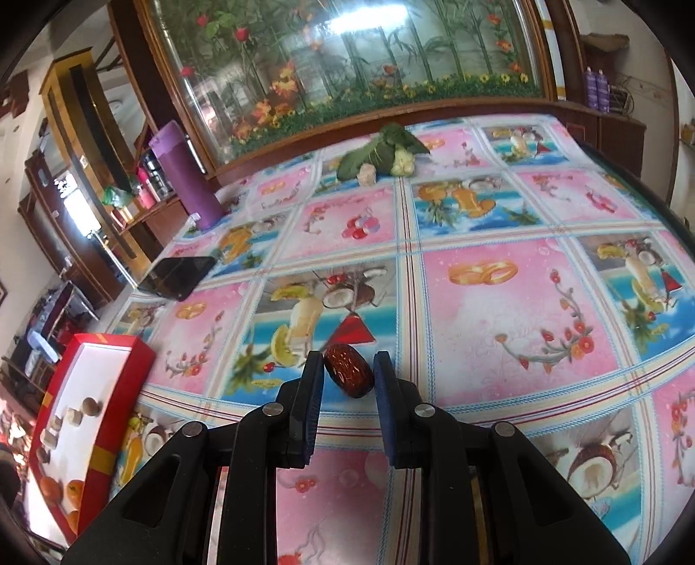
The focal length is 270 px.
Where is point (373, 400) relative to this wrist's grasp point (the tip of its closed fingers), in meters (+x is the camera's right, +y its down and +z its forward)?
(0.014, 0.024, 0.009)

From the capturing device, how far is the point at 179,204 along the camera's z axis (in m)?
1.23

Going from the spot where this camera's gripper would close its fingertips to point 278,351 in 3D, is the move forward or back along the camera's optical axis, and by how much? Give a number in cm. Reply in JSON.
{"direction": "forward", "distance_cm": 5.6}

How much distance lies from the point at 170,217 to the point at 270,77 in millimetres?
979

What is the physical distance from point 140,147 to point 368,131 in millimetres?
1725

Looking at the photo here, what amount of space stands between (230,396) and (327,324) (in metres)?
0.09

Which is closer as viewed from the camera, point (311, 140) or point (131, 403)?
point (131, 403)

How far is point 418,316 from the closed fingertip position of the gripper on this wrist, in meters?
0.07

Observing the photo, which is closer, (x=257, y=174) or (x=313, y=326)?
(x=313, y=326)

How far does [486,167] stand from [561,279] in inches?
8.65

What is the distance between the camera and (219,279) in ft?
0.94

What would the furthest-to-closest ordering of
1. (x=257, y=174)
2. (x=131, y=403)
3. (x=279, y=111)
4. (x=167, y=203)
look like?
(x=167, y=203)
(x=279, y=111)
(x=257, y=174)
(x=131, y=403)

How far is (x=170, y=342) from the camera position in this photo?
0.24 metres

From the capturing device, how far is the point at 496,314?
150mm

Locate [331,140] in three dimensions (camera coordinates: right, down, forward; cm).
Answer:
(-6.4, -67.3, 106.6)

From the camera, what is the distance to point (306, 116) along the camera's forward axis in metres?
1.08

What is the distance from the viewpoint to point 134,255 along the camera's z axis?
5.630 ft

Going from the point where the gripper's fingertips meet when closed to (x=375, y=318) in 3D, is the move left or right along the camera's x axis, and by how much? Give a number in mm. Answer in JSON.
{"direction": "right", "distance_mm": 19}

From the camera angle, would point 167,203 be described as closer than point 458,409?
No

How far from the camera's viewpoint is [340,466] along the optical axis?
4.55 inches

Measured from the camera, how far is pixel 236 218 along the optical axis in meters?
0.42

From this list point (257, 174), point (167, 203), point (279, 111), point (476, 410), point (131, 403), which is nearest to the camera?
point (476, 410)

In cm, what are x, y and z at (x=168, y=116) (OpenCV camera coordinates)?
(-106.3, -104.2, 108.5)

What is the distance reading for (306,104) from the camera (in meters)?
1.05

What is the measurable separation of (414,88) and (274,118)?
67.6cm

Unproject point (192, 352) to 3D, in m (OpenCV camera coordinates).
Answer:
(-0.142, 0.058, 0.214)

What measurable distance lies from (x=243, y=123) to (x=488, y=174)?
51.25 inches
